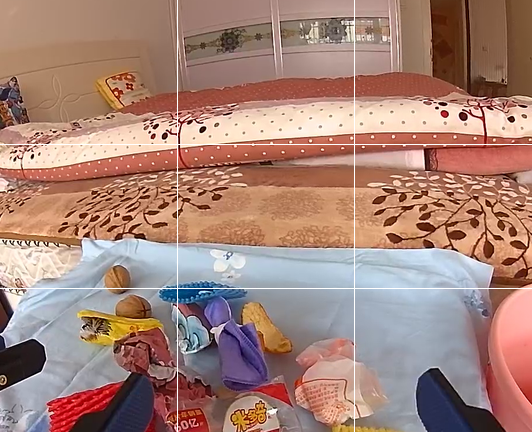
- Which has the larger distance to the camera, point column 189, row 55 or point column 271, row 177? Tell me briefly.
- Point column 189, row 55, I'd say.
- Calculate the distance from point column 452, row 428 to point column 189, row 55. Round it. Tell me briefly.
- About 317 cm, straight-line.
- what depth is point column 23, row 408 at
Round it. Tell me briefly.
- 24 cm or so.
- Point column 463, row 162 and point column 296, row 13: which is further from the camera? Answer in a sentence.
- The more distant is point column 296, row 13.
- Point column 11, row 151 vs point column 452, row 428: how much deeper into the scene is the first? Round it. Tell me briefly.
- Close to 92 cm.
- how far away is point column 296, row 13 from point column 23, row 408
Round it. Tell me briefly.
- About 278 cm, straight-line.
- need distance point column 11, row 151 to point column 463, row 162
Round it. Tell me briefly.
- ~129 cm
